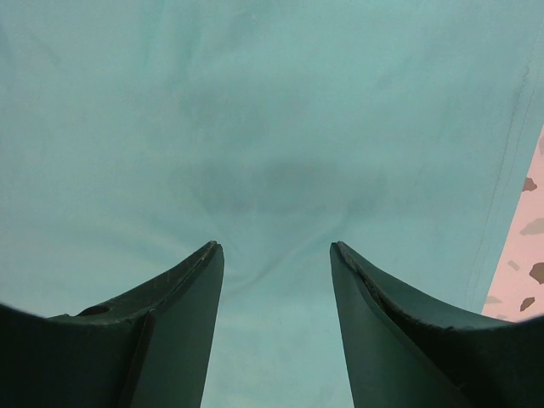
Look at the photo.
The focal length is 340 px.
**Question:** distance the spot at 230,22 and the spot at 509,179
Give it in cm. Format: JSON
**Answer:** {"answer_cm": 19.5}

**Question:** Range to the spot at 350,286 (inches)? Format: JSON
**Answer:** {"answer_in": 4.3}

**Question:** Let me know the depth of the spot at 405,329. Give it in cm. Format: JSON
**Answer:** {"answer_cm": 6.4}

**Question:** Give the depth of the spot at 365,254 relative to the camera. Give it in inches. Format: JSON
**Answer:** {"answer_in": 8.9}

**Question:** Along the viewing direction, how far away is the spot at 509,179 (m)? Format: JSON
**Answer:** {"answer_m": 0.212}

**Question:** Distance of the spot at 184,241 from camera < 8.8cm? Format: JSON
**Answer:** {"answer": false}

